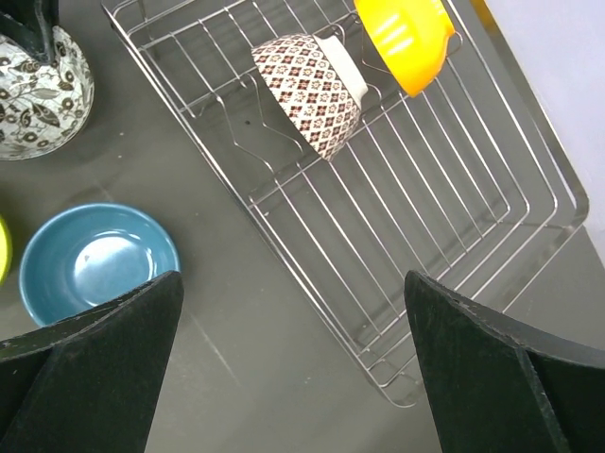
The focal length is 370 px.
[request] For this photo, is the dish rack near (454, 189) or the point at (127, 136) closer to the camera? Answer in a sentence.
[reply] Comparing how far the dish rack near (454, 189) and the point at (127, 136) are from the camera, the nearer is the point at (127, 136).
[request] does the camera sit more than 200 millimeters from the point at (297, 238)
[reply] Yes.
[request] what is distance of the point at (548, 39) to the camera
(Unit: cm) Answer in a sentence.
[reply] The point at (548, 39) appears at a camera distance of 45.3 centimeters.
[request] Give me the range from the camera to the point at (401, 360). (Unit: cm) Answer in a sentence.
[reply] The depth of the point at (401, 360) is 43.2 centimeters.
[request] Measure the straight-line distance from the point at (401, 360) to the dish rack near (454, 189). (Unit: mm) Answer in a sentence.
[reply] The vector from the point at (401, 360) to the dish rack near (454, 189) has a length of 220 millimeters.
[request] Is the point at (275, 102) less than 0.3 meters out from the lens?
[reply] No.
